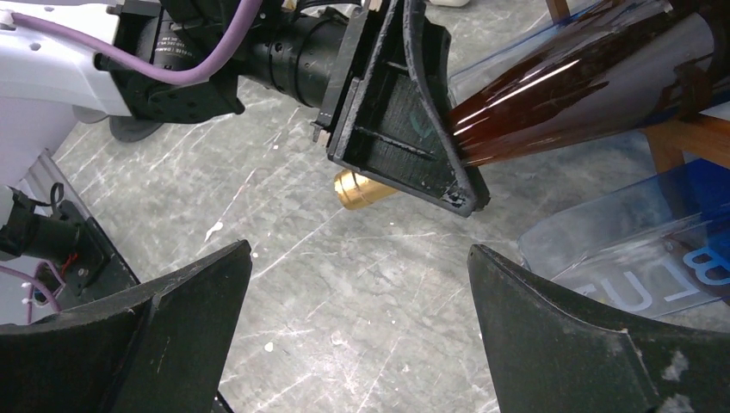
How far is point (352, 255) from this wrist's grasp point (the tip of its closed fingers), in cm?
24.1

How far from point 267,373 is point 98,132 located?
59.8 cm

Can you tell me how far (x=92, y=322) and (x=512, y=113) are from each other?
19.3cm

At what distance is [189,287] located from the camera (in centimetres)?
10.1

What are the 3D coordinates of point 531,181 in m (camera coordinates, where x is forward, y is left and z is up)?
(0.339, -0.146, 0.021)

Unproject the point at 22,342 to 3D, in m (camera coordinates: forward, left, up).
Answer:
(0.054, 0.051, -0.020)

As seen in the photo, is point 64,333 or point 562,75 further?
point 562,75

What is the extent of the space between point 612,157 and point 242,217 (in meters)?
0.40

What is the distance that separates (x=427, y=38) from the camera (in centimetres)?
23.9

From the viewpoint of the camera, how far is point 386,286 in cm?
36.1

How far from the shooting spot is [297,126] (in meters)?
0.48

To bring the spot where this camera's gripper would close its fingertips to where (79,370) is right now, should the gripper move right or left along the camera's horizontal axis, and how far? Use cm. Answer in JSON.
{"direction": "left", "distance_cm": 4.4}

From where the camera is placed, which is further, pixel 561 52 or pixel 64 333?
pixel 561 52

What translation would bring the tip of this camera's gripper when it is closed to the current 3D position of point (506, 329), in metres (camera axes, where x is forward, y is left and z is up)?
(-0.044, -0.044, -0.017)

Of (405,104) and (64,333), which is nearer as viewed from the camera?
(64,333)

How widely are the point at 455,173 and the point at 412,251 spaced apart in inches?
6.64

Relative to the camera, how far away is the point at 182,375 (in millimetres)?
97

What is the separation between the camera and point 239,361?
39.9 centimetres

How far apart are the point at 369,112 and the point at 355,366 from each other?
243 mm

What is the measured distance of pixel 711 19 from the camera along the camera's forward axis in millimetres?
168

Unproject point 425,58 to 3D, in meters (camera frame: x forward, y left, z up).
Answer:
(0.239, -0.035, 0.093)

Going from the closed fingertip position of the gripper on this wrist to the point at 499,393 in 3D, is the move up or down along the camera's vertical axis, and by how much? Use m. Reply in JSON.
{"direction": "down", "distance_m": 0.038}

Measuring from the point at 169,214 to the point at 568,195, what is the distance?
0.51 meters

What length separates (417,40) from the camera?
0.654ft

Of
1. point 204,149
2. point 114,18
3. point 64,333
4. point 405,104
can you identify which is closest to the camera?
point 64,333

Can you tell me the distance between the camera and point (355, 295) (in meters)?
0.37

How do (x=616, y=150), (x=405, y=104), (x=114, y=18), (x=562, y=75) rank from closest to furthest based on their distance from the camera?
1. (x=562, y=75)
2. (x=405, y=104)
3. (x=114, y=18)
4. (x=616, y=150)
